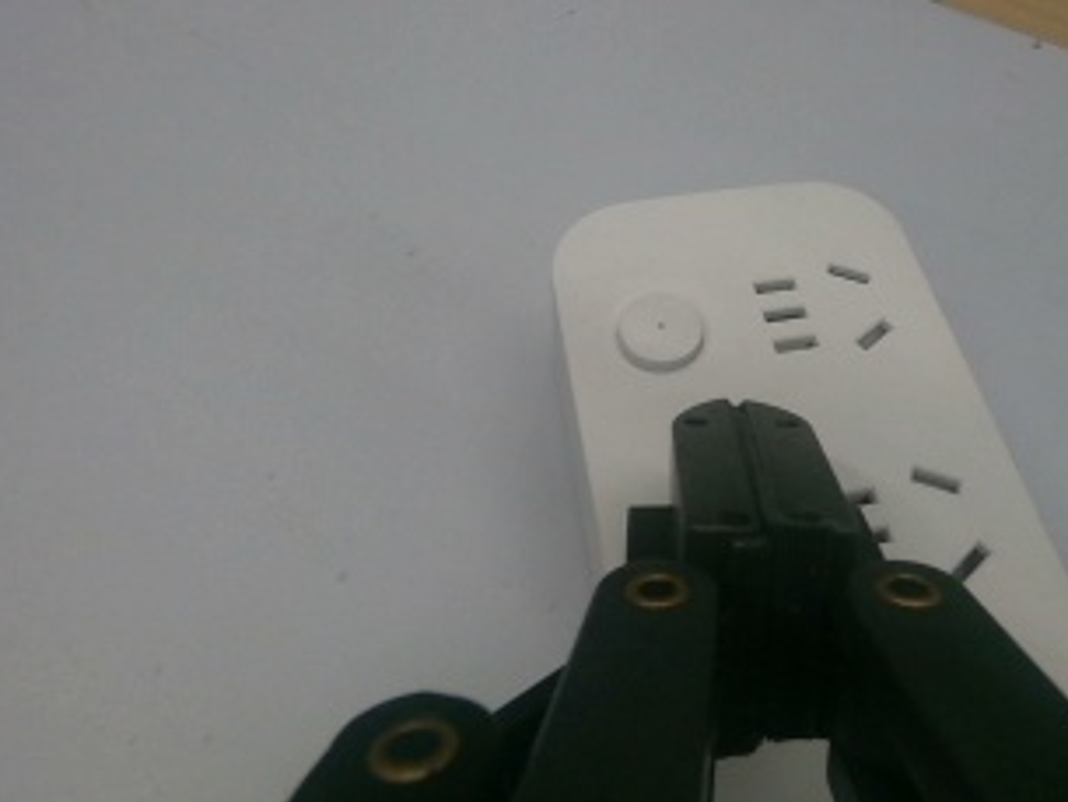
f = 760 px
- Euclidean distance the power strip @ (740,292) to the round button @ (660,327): 17 mm.
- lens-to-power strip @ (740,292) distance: 133 mm.
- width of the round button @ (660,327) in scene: 14 mm.
